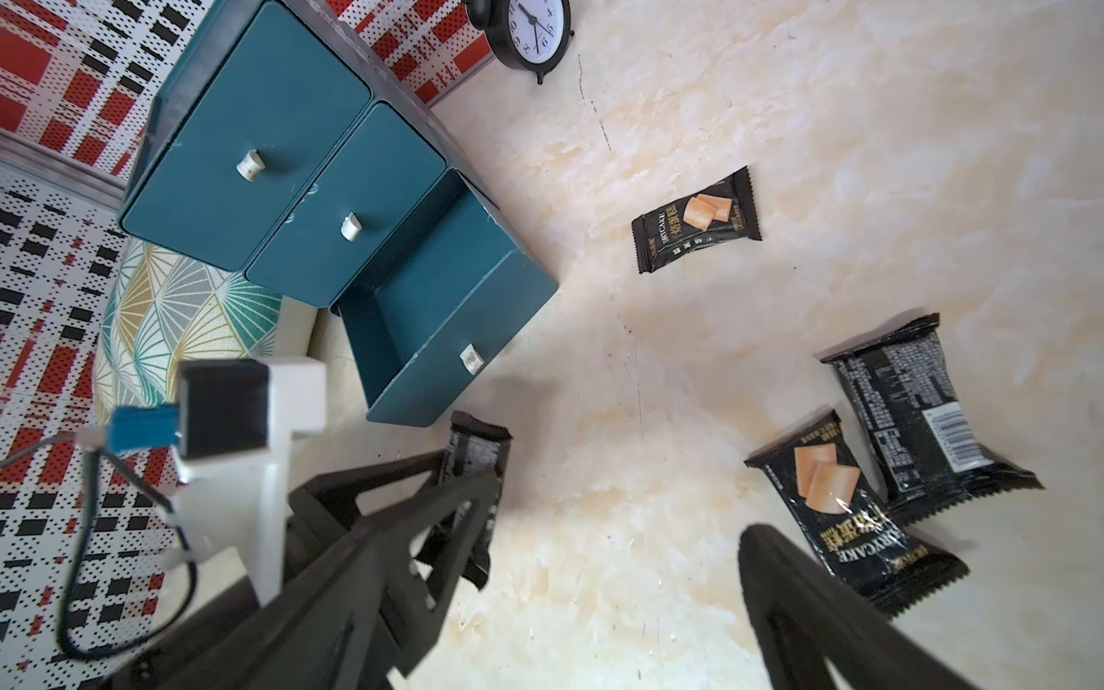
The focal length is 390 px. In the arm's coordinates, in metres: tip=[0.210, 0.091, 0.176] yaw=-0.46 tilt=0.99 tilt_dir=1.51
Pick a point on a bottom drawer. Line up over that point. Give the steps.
Bottom drawer: pixel (450, 288)
Spot straight below the gripper: (702, 539)
Offset right in the picture ~ -0.221 m
Offset up in the picture ~ 0.219 m
Picture right, in the arm's axes = (cos(yaw), sin(yaw)) = (cos(-0.46), sin(-0.46)) = (0.896, -0.444)
Picture up, in the arm's axes = (-sin(yaw), cos(yaw)) = (0.444, 0.896)
Move = offset right * picture right + offset up * picture up = -0.221 * (0.896, -0.444) + 0.219 * (0.444, 0.896) = (-0.101, 0.294) m
Goal = tip + move = (0.210, 0.091) + (-0.101, 0.294) = (0.109, 0.385) m
Distance to move = sqrt((-0.101)**2 + 0.294**2) = 0.311 m
Lined up to begin with (within 0.02 m)? 0.311 >= 0.02, so no
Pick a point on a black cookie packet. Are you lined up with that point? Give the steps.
Black cookie packet: pixel (710, 217)
Spot straight below the gripper: (702, 539)
Offset right in the picture ~ 0.038 m
Offset up in the picture ~ 0.189 m
Picture right, in the arm's axes = (cos(yaw), sin(yaw)) = (cos(-0.46), sin(-0.46)) = (0.896, -0.444)
Picture up, in the arm's axes = (-sin(yaw), cos(yaw)) = (0.444, 0.896)
Move = offset right * picture right + offset up * picture up = 0.038 * (0.896, -0.444) + 0.189 * (0.444, 0.896) = (0.118, 0.152) m
Goal = tip + move = (0.210, 0.091) + (0.118, 0.152) = (0.328, 0.243) m
Distance to move = sqrt(0.118**2 + 0.152**2) = 0.192 m
Lined up (within 0.02 m)? 0.192 >= 0.02, so no
